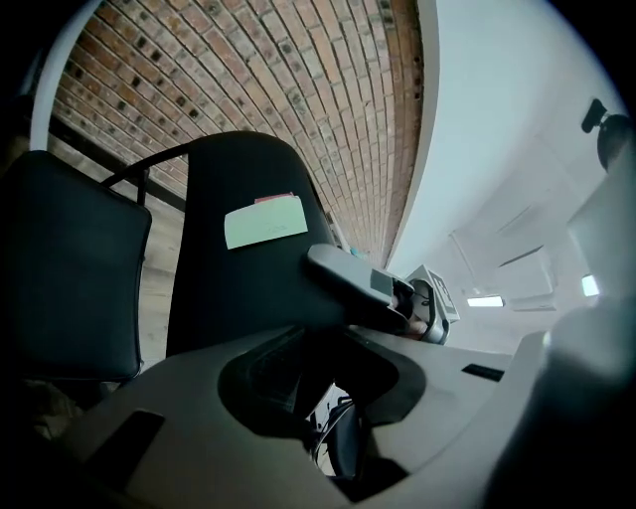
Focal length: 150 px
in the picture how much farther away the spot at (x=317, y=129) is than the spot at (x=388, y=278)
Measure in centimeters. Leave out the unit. 45.4
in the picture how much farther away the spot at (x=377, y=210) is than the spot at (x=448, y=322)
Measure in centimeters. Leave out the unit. 121.3
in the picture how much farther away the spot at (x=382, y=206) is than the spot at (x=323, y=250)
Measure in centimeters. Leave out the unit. 115.3
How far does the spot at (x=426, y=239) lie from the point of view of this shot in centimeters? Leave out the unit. 216.5
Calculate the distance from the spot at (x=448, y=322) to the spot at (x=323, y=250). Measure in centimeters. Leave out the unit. 13.0
